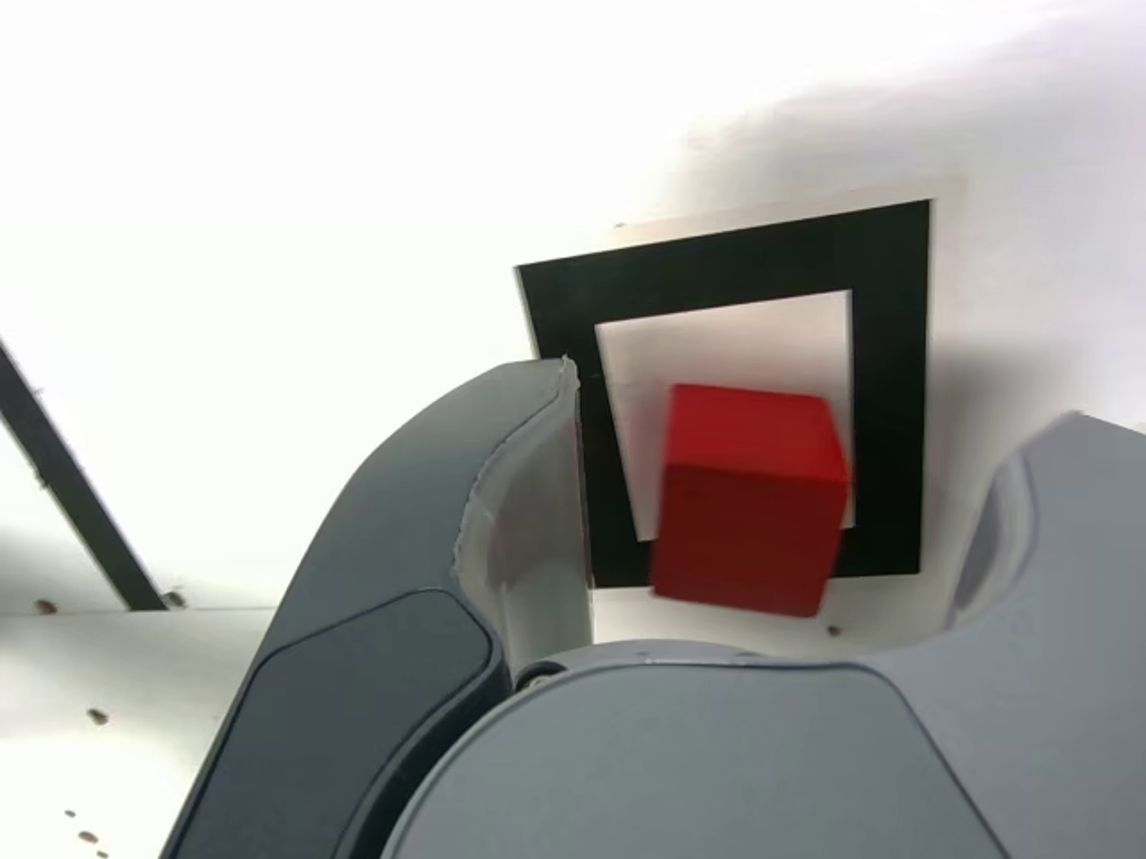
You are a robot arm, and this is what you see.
(1) What's the minimum gripper opening that fits around the red cube?
Solution: ~39 mm
(2) Which is nearest the camera out of the black strip located at (58,469) and the red cube?
Solution: the red cube
(3) How far apart, point to point, are the black strip located at (58,469) and the red cube located at (754,491)?
Solution: ~236 mm
